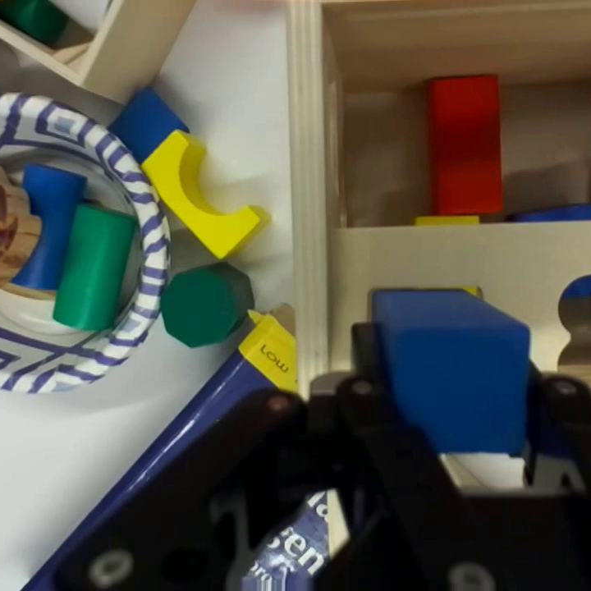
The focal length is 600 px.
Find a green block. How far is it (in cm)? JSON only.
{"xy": [207, 303], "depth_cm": 28.1}
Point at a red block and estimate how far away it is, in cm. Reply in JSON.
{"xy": [466, 147], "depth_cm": 25.7}
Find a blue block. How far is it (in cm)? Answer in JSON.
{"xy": [458, 369], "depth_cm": 13.3}
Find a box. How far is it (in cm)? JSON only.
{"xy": [309, 180], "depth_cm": 17.0}
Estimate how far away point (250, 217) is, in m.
0.286
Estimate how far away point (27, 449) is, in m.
0.351
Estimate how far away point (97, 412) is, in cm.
34.3
